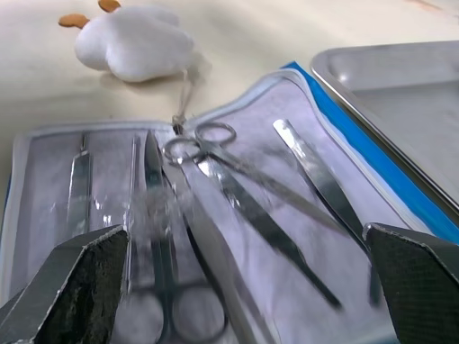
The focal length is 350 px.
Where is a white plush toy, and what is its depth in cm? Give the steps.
Position in the image: (137, 42)
Endpoints: (78, 37), (191, 48)
Apparent size = √((191 − 78)² + (48 − 37)²) = 114 px
True size ≈ 8.3 cm
Distance = focal length × true size ÷ apparent size = 350 × 8.3 ÷ 114 = 25.5 cm
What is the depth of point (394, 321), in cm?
8.7
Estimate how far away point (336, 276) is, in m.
0.14
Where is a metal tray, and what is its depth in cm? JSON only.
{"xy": [391, 80], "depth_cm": 27.9}
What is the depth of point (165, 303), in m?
0.13
